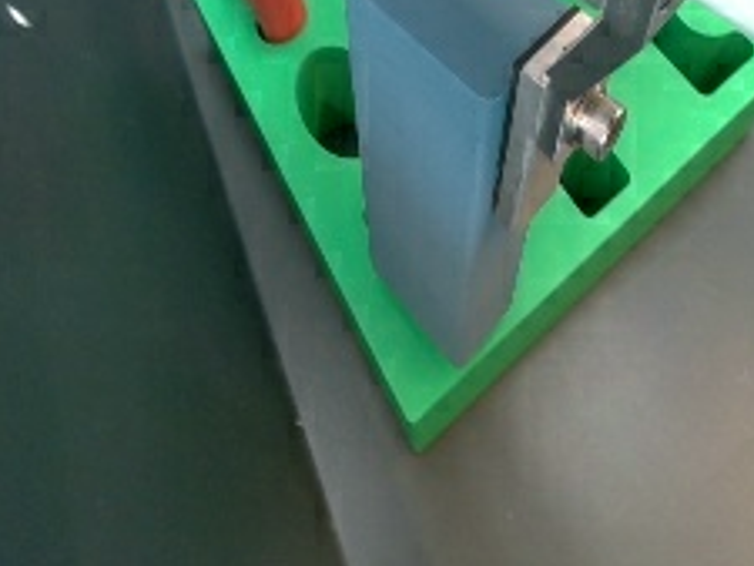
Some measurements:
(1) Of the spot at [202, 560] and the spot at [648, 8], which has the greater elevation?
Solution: the spot at [648, 8]
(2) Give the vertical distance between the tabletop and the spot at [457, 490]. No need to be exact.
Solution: 0 millimetres
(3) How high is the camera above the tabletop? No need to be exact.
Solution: 249 millimetres
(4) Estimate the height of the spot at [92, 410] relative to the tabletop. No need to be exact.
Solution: 111 millimetres
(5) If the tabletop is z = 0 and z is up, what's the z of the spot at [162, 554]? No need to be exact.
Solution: 98 millimetres
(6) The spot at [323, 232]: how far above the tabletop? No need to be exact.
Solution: 50 millimetres
